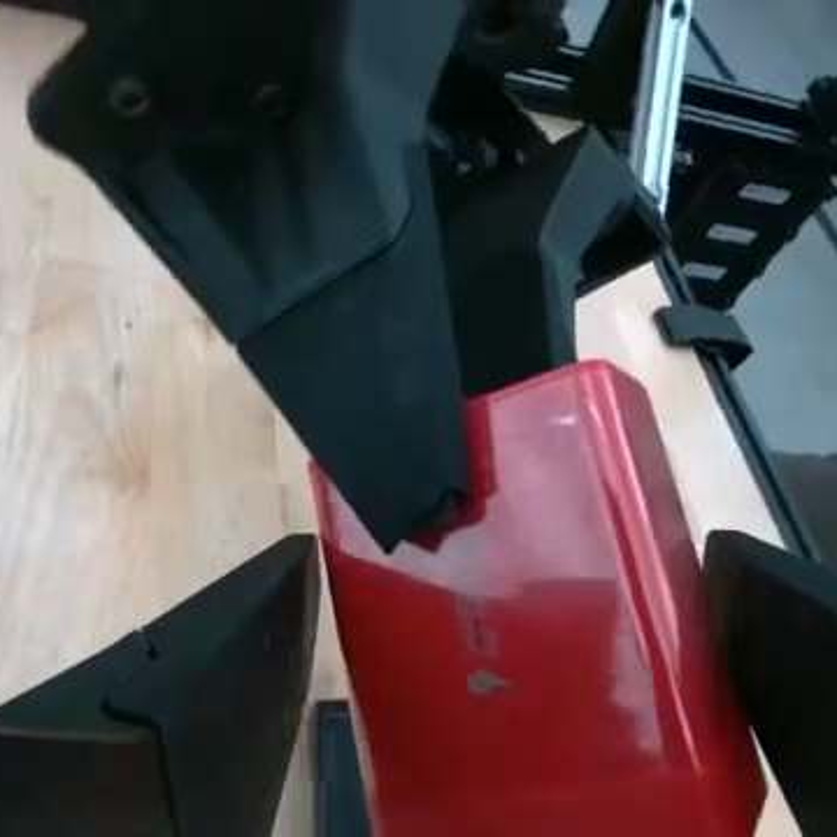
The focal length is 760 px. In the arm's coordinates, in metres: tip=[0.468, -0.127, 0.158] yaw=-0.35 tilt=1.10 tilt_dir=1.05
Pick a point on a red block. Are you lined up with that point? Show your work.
Red block: pixel (552, 724)
Spot straight below the gripper: (505, 557)
Offset right in the picture ≈ 0.000 m
Offset up in the picture ≈ -0.028 m
Picture right, in the arm's axes = (cos(yaw), sin(yaw)) = (cos(-0.35), sin(-0.35)) = (0.939, -0.343)
Picture up, in the arm's axes = (-sin(yaw), cos(yaw)) = (0.343, 0.939)
Move = offset right × picture right + offset up × picture up = 0.000 × (0.939, -0.343) + (-0.028) × (0.343, 0.939) = (-0.010, -0.026) m
Target = tip + move = (0.468, -0.127) + (-0.010, -0.026) = (0.458, -0.153) m
Distance to move = √((-0.010)² + (-0.026)²) = 0.028 m
Lined up (within 0.02 m)? 0.028 ≥ 0.02, so no
